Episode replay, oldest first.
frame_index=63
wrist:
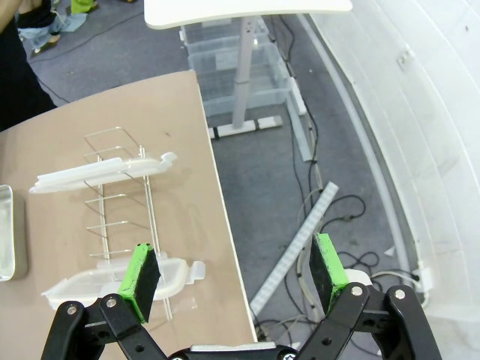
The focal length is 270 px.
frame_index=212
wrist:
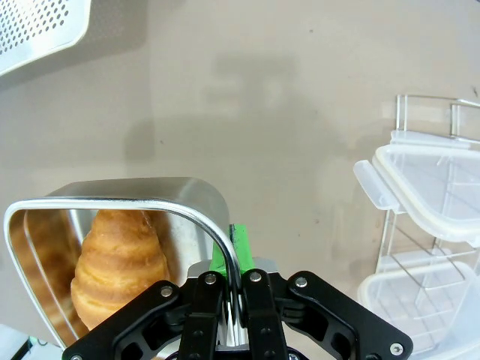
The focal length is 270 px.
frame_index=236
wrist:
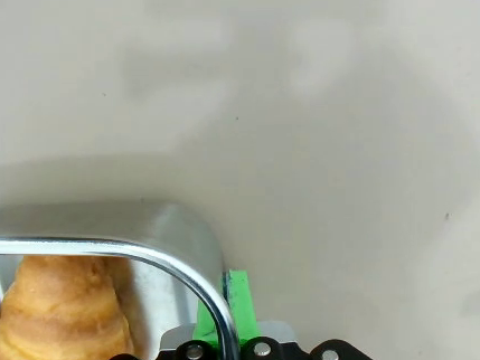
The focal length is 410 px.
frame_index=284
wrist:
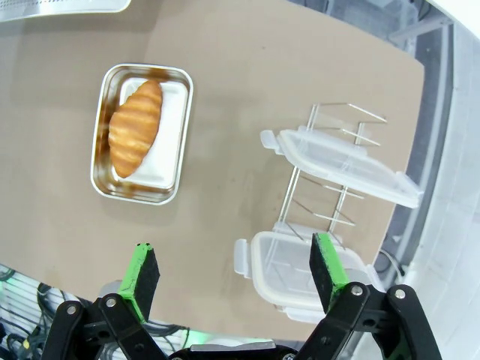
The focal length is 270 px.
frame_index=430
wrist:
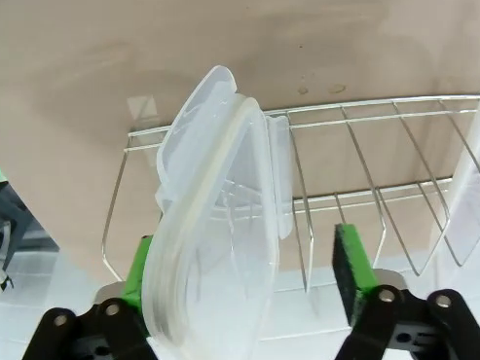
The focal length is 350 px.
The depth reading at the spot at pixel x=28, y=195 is 29.7 cm.
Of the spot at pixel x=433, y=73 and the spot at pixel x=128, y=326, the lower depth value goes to the spot at pixel x=128, y=326.
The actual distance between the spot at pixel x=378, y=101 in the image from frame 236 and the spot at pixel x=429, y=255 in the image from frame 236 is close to 6.4 cm.
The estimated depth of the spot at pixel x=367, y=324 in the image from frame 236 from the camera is 15.5 cm.
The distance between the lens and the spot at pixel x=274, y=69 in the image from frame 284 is 40.3 cm.
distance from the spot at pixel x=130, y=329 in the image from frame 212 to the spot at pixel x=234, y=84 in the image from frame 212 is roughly 24.7 cm
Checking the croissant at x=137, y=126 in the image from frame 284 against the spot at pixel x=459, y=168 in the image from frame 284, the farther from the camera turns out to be the spot at pixel x=459, y=168 in the image from frame 284.
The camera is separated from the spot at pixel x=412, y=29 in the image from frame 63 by 91.8 cm.
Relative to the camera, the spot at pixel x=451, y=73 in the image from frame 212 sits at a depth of 25.7 cm.
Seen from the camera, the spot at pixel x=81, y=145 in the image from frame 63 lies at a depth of 49.6 cm.
